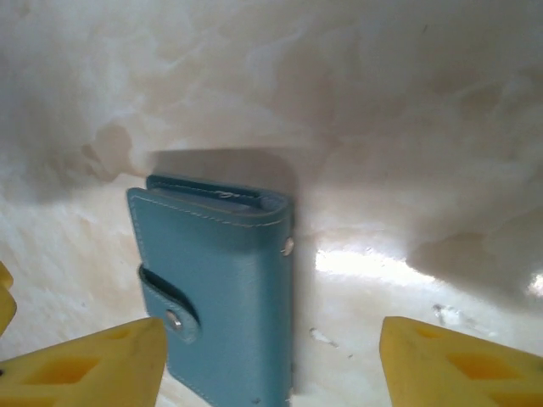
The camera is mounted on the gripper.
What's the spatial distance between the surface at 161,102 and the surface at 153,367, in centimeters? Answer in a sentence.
That's roughly 9.9 cm.
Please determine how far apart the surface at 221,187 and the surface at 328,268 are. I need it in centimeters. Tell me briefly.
Straight line: 5.2 cm.
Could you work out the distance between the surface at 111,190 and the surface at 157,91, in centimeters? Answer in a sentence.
My estimate is 6.4 cm.
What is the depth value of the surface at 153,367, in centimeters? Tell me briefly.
About 8.5 cm from the camera.
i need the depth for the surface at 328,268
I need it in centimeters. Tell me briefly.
About 12.4 cm from the camera.
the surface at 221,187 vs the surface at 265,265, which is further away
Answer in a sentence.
The surface at 221,187 is further away.
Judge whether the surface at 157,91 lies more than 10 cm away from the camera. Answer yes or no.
Yes
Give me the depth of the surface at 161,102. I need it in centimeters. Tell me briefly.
Somewhere near 13.5 cm.
